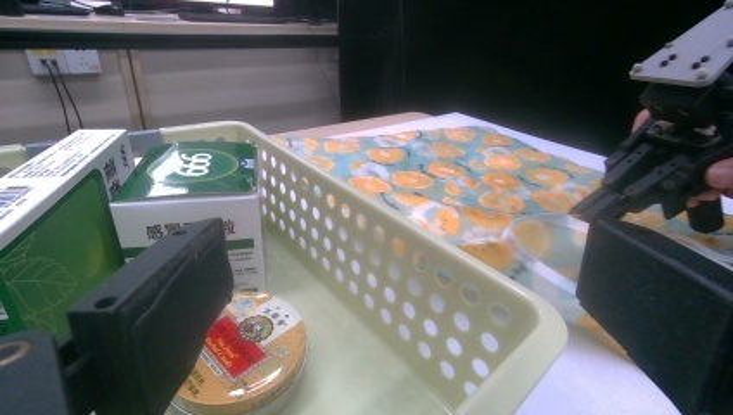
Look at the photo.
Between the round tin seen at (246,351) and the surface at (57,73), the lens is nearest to the round tin seen at (246,351).
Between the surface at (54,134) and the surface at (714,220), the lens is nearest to the surface at (714,220).
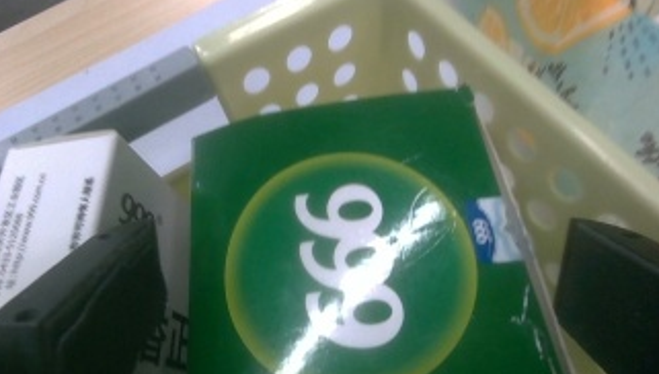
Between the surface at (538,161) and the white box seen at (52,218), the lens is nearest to the white box seen at (52,218).
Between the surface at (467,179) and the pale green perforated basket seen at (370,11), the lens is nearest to the surface at (467,179).
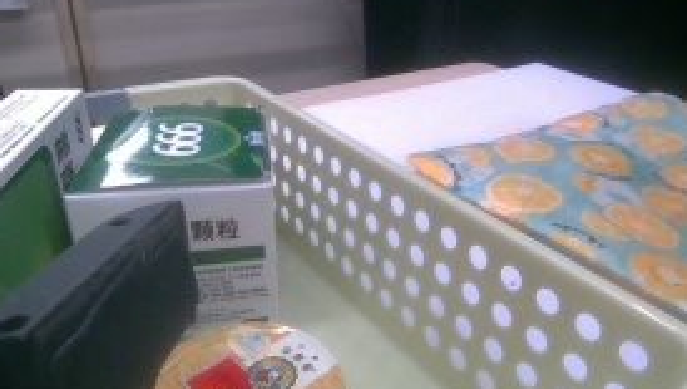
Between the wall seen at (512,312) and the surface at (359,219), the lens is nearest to the wall seen at (512,312).
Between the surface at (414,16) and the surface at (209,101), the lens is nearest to the surface at (209,101).
